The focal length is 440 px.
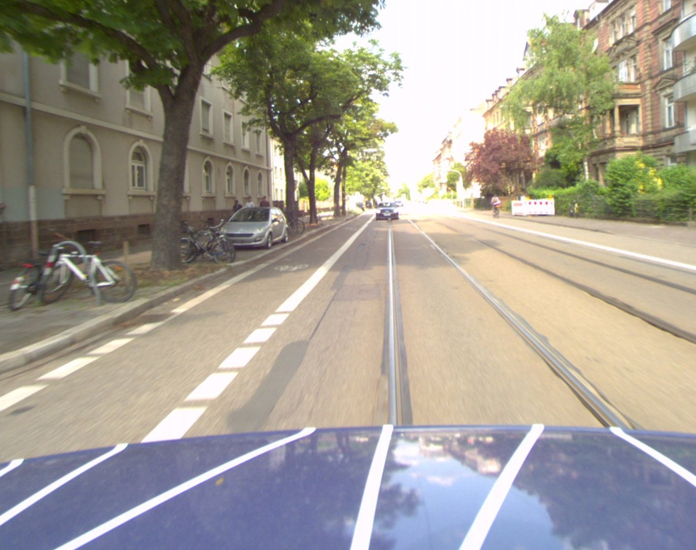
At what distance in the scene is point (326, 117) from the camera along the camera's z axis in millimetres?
21597

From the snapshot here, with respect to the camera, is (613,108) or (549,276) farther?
(613,108)

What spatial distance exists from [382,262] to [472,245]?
142 inches

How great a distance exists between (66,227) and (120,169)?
10.4 feet

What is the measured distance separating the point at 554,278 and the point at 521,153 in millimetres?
37622

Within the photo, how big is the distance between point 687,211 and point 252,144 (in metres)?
24.3

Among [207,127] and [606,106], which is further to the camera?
[606,106]

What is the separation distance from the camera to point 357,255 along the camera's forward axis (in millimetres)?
13564

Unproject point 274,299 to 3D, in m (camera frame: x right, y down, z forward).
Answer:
(-1.26, 0.39, 8.22)

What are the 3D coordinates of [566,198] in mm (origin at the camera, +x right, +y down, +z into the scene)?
(13907, -4780, 26548)

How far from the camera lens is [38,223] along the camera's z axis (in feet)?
39.7

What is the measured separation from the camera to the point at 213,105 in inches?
892

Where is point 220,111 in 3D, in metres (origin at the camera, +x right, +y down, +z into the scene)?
(-6.79, -8.84, 23.58)

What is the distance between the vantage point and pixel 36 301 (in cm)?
733

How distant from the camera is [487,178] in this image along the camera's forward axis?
43460mm

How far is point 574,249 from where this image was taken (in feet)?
40.0

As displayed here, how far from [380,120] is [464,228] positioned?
18.9m

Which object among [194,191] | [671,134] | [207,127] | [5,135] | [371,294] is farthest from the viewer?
[671,134]

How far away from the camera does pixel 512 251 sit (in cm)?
1216

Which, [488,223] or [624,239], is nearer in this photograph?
[624,239]

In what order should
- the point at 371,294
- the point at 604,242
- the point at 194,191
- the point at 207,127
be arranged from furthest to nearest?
the point at 207,127, the point at 194,191, the point at 604,242, the point at 371,294

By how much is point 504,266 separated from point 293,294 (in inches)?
185

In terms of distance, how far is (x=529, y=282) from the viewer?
26.3 ft
